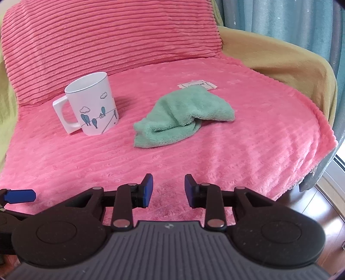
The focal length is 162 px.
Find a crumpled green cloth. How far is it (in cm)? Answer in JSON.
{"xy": [183, 118], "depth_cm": 24.8}
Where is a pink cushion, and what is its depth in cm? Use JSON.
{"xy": [107, 36], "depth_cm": 41.6}
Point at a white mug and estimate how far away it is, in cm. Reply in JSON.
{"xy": [91, 105], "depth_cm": 24.0}
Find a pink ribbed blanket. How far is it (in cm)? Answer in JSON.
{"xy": [247, 150], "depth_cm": 23.4}
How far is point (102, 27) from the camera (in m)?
0.393
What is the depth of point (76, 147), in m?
0.255
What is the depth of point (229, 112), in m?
0.261
